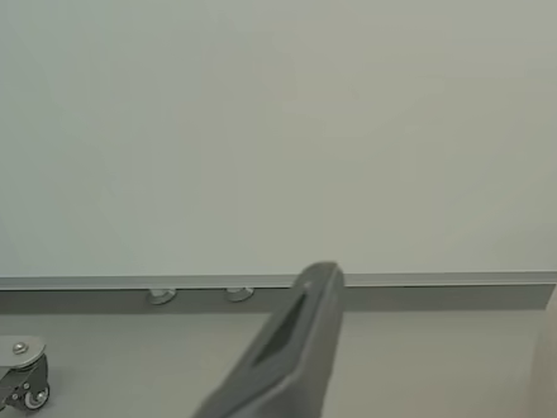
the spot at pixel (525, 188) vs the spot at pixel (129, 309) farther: the spot at pixel (129, 309)
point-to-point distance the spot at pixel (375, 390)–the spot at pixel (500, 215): 25 cm
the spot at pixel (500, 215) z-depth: 68 cm
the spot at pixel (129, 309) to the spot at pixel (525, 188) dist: 56 cm
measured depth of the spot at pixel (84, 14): 66 cm
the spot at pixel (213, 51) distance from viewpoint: 65 cm
